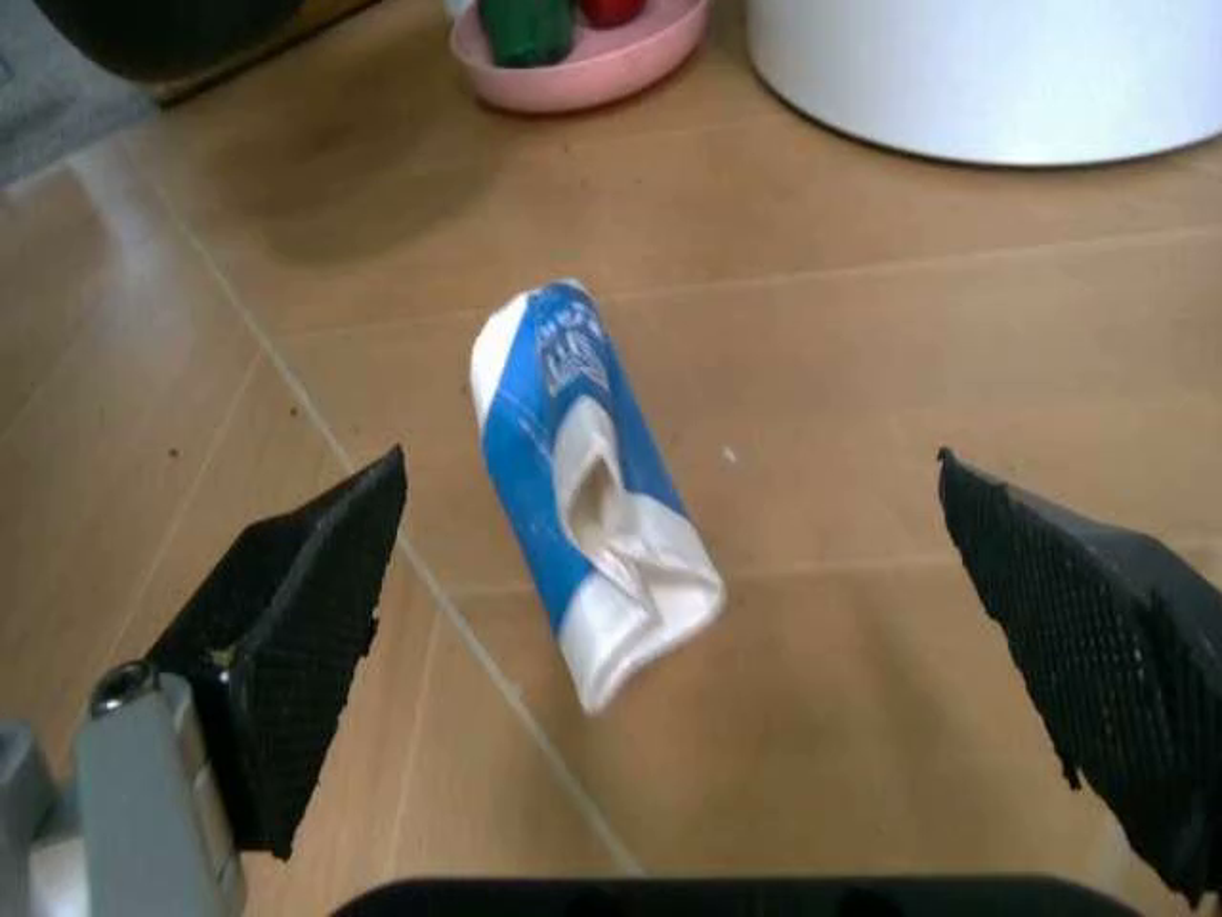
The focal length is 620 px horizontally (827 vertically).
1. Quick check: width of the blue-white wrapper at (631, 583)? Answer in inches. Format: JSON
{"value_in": 2.4}
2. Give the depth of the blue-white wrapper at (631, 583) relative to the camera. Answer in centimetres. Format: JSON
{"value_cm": 21.1}
